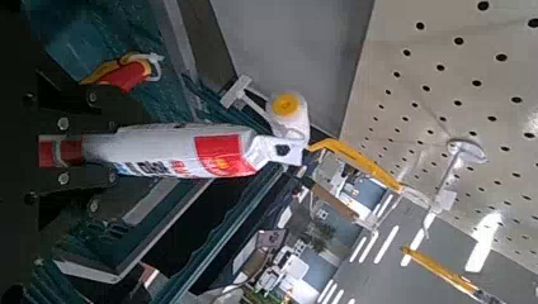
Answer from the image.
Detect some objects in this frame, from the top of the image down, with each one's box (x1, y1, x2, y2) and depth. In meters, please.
- white pegboard: [341, 0, 538, 272], 0.235 m
- red and yellow pliers: [80, 52, 164, 92], 0.269 m
- yellow handled tool: [307, 138, 402, 193], 0.294 m
- yellow handled tool: [401, 247, 505, 304], 0.374 m

